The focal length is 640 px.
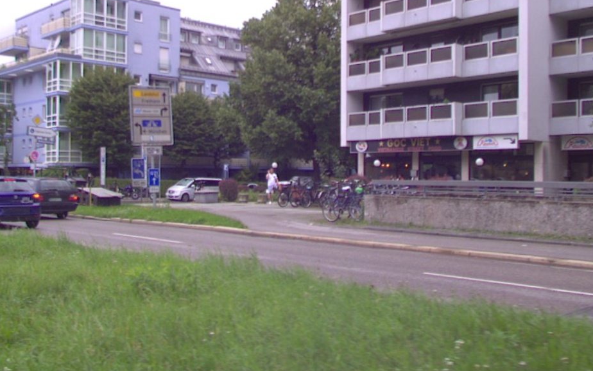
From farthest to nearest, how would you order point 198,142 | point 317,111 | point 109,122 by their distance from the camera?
point 198,142
point 109,122
point 317,111

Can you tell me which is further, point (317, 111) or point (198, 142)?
point (198, 142)

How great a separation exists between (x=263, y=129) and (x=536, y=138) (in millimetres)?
19077

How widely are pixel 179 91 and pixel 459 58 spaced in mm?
32797

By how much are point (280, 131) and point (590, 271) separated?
29.2 metres

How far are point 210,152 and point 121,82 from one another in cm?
937

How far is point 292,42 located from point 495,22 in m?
13.7

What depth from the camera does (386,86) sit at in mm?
34087

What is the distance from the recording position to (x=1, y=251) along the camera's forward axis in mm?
10172

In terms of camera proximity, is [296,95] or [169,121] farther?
[296,95]

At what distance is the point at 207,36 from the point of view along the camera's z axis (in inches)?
2654

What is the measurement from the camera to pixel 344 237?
51.6 ft

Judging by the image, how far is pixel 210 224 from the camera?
62.6ft

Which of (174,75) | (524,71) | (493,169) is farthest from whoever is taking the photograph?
(174,75)

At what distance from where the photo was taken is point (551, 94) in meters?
31.0

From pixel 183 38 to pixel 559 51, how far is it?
4077 cm

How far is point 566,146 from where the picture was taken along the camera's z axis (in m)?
31.2

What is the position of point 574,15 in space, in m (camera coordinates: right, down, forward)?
(13.16, -7.88, 31.05)

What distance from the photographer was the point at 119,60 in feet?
174

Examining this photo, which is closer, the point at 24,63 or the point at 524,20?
the point at 524,20

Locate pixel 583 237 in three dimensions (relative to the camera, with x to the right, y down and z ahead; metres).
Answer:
(5.95, 1.03, 13.79)

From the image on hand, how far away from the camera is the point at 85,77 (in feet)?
160

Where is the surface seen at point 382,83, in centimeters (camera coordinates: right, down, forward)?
(457, -533, 3426)
